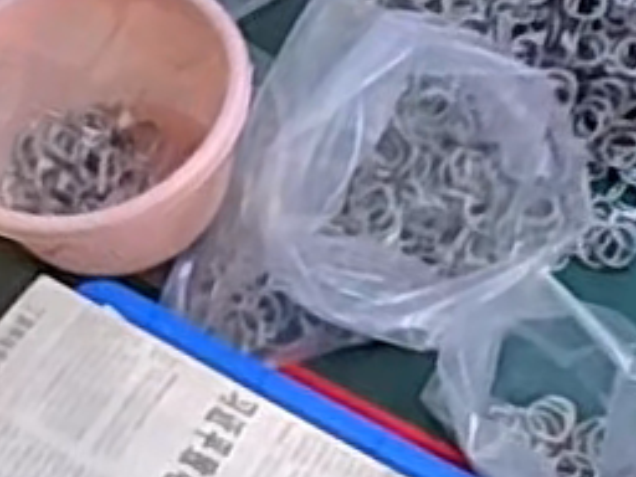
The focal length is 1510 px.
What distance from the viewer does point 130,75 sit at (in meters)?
0.771

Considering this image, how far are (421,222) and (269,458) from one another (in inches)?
6.81

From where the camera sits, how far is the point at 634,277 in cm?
73.0

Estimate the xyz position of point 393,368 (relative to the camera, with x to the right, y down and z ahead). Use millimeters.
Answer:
(36, 61, 708)

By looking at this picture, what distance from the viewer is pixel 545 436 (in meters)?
0.669

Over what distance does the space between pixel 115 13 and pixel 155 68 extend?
3.5 cm

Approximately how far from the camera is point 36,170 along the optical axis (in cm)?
75.7

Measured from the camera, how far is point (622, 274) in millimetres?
732

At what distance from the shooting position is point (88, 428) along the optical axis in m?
0.593

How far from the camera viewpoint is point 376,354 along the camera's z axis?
2.328 ft

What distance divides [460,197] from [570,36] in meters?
0.104

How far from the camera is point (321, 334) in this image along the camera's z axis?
0.704 metres

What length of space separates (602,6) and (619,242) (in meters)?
0.121

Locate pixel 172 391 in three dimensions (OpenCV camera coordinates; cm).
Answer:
(-5.8, 6.1, 60.5)

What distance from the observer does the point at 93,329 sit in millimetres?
619

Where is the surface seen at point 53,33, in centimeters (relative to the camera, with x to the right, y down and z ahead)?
(-13.0, -10.1, 74.9)
